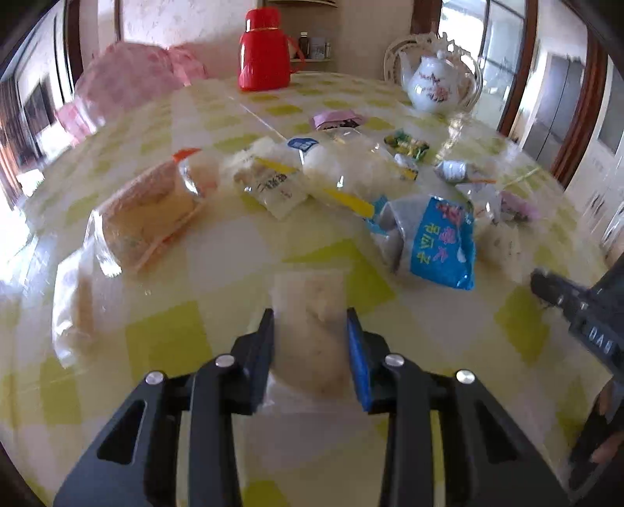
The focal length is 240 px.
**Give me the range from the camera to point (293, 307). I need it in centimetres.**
12.0

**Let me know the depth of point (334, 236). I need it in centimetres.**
17.6

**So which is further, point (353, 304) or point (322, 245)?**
point (322, 245)

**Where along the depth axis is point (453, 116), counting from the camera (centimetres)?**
48.6

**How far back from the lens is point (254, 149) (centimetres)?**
20.5

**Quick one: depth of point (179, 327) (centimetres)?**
12.4

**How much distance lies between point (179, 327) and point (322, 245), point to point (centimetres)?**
11.0

